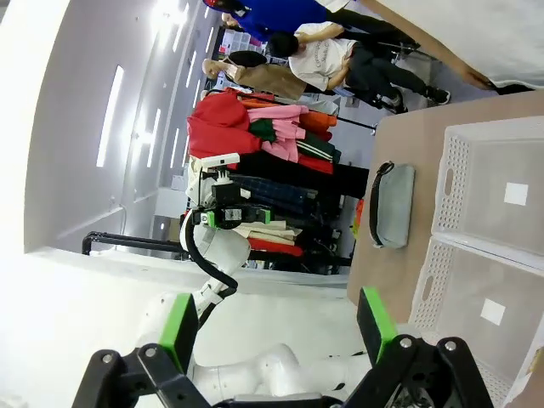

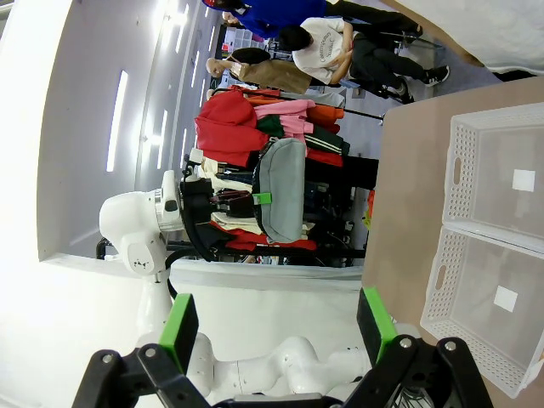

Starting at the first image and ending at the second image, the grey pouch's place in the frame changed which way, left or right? left
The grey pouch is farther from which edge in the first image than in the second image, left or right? left
